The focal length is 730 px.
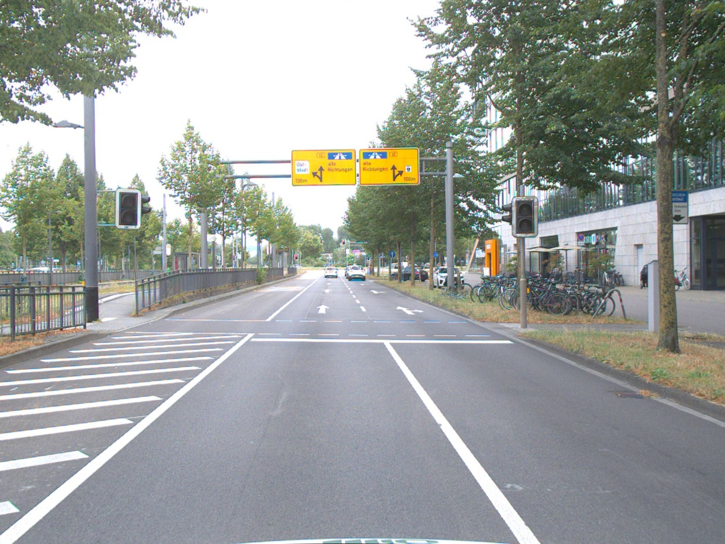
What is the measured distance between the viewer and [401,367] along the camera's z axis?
11.2 meters

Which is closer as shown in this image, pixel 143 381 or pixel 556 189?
pixel 143 381

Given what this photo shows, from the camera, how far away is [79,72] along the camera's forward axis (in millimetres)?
10670

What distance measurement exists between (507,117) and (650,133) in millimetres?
6817

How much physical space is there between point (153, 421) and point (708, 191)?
35570mm

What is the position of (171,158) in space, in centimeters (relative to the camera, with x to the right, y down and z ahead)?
(-824, -467, 3134)

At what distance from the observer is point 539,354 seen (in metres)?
13.2

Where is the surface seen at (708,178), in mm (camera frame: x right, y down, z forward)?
(17298, -4441, 37078)

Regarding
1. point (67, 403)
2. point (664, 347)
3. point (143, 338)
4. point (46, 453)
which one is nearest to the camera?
point (46, 453)

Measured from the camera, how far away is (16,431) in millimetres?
6730

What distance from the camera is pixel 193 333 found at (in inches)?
648

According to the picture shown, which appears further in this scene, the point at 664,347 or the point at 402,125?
the point at 402,125

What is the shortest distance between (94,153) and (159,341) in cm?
644

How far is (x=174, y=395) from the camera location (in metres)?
8.68

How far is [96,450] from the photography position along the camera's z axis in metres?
6.02

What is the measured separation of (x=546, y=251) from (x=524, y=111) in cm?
4727

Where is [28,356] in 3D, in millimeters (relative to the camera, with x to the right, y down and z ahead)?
(-5326, 1282, 11543)

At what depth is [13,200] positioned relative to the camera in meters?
42.1

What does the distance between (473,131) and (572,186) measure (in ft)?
66.8

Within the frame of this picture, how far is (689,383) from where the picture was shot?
29.6 ft

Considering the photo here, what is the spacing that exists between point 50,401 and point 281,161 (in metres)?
29.2

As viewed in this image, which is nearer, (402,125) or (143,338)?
(143,338)

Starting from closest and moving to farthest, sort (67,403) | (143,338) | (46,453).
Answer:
(46,453) → (67,403) → (143,338)
